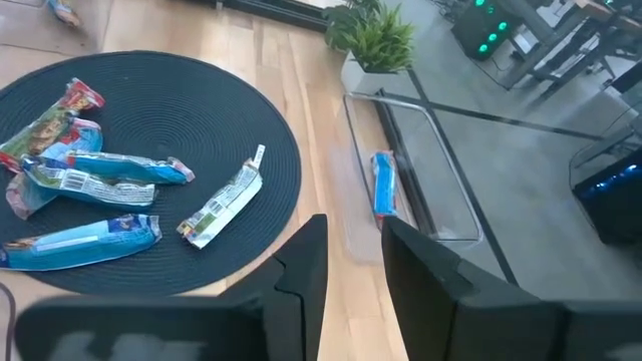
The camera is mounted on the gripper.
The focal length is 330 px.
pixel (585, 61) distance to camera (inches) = 127.5
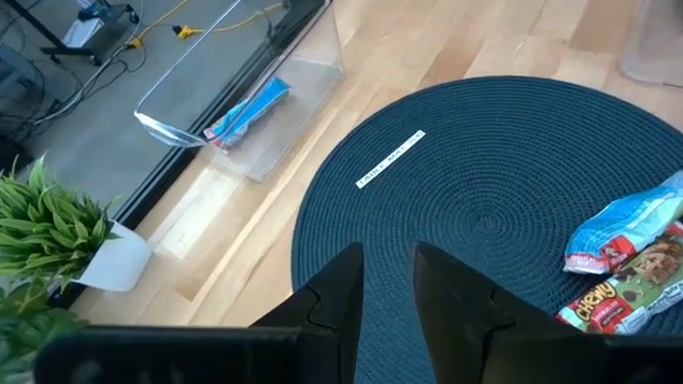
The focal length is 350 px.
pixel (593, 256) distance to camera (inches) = 10.2
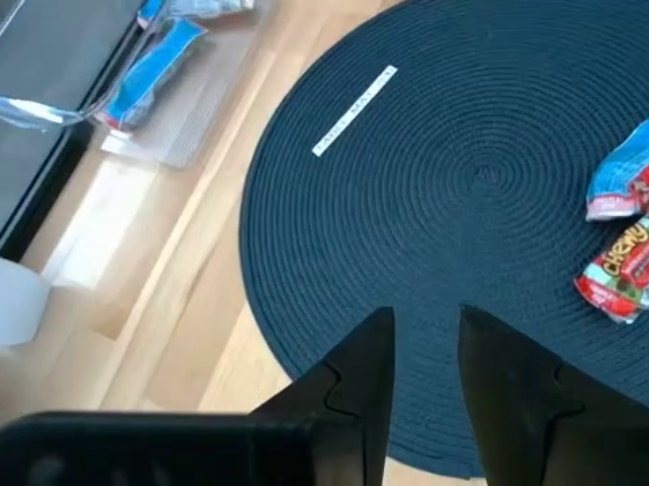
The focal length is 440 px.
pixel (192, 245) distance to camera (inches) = 14.1
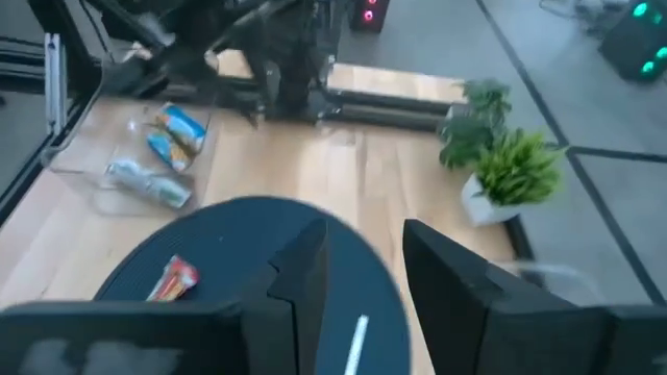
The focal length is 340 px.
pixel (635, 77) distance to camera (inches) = 111.0
